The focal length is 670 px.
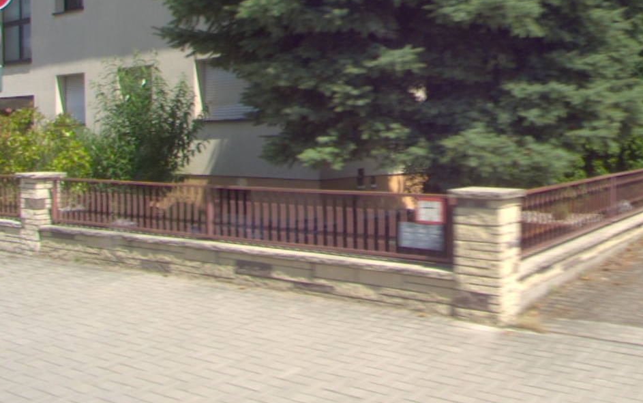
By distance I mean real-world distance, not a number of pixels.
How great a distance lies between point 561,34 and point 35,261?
6744mm

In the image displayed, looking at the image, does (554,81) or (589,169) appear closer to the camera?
(554,81)

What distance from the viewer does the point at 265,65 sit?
7.93 m

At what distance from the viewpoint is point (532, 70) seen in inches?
265

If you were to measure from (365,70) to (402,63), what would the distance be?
0.42 meters

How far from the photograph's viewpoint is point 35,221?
9.24 metres

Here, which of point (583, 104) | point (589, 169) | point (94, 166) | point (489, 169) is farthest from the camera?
point (94, 166)

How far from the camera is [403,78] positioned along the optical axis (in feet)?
21.7

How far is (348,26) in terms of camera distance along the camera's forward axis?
632cm

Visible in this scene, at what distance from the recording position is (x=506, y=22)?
594cm

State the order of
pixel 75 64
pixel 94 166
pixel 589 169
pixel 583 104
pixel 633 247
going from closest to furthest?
pixel 583 104, pixel 633 247, pixel 589 169, pixel 94 166, pixel 75 64

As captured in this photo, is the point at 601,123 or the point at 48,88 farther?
the point at 48,88

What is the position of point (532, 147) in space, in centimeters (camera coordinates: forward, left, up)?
(635, -207, 50)

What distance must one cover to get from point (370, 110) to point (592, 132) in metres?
2.36

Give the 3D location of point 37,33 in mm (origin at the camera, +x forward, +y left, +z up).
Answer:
(19391, 7454, 4386)

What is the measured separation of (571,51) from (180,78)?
10175 mm

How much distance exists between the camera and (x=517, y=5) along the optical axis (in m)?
5.65

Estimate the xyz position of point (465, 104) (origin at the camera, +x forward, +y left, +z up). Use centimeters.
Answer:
(657, -145, 93)

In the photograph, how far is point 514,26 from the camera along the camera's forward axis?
611 cm

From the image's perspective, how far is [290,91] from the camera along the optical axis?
695 cm

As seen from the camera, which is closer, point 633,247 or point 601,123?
point 601,123

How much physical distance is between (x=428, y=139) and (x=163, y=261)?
309 centimetres

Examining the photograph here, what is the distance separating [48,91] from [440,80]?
15.1 m
